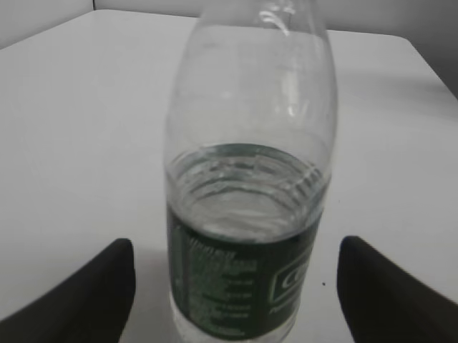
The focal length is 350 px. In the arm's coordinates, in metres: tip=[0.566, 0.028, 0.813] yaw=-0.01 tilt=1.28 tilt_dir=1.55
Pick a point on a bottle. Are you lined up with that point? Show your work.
Bottle: pixel (252, 124)
Going straight down, the gripper lands at: (237, 263)
Gap right in the image ≈ 0.022 m
Gap up in the image ≈ 0.215 m
Image right, in the arm's axes = (cos(yaw), sin(yaw)) = (cos(-0.01), sin(-0.01)) = (1.000, -0.010)
Image up, in the arm's axes = (-sin(yaw), cos(yaw)) = (0.010, 1.000)
Move = gap right × image right + gap up × image up = 0.022 × (1.000, -0.010) + 0.215 × (0.010, 1.000) = (0.024, 0.215) m
Goal = tip + move = (0.566, 0.028) + (0.024, 0.215) = (0.590, 0.243) m
Distance to move = √(0.024² + 0.215²) = 0.216 m
Lined up (within 0.02 m)? 0.216 ≥ 0.02, so no
